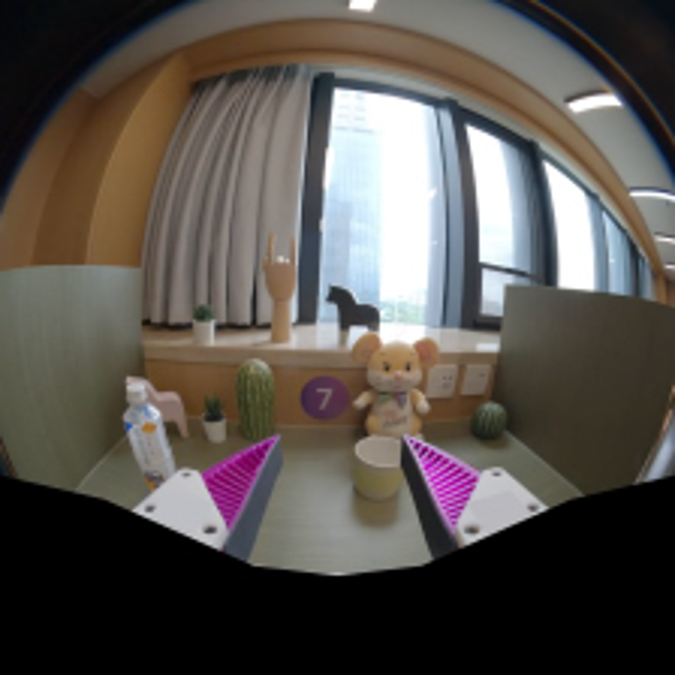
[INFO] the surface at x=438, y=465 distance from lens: 109 mm
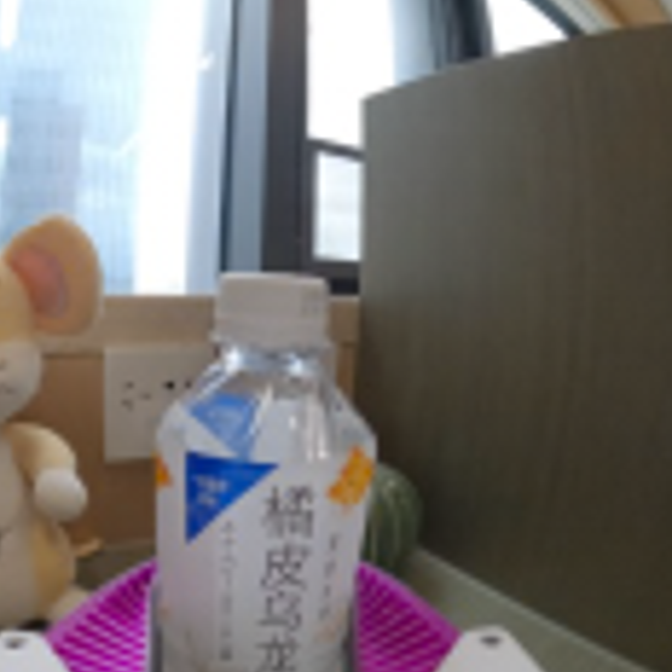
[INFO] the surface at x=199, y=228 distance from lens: 1057 mm
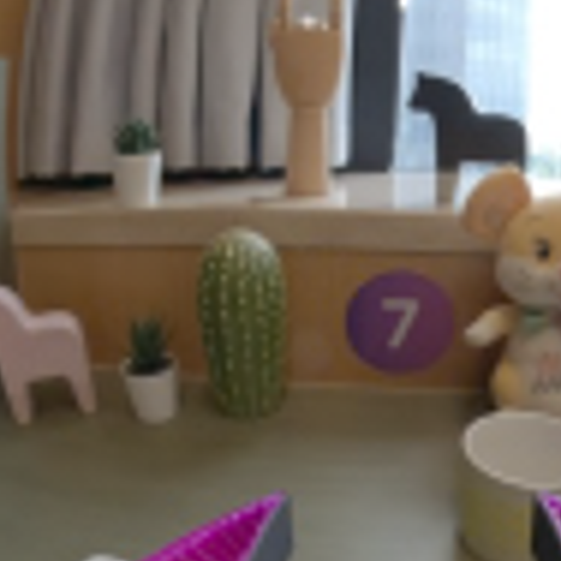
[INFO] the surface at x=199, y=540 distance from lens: 121 mm
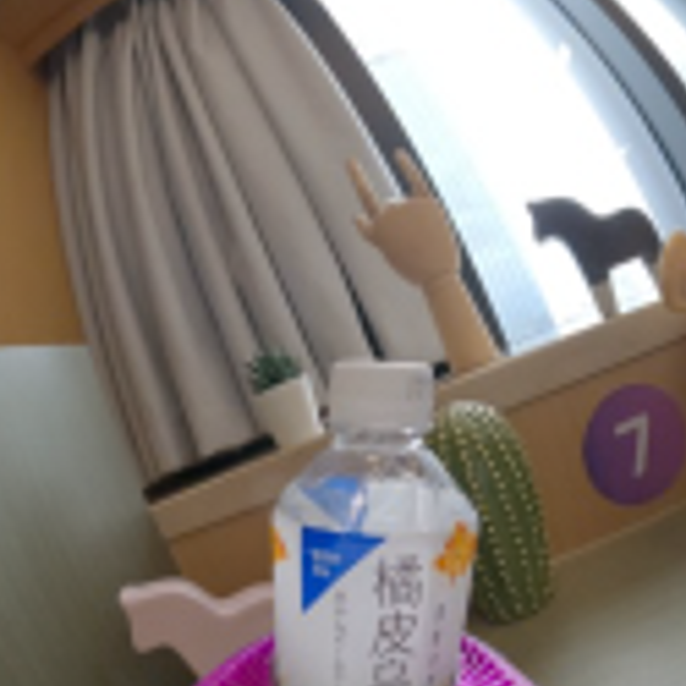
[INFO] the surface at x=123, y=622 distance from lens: 359 mm
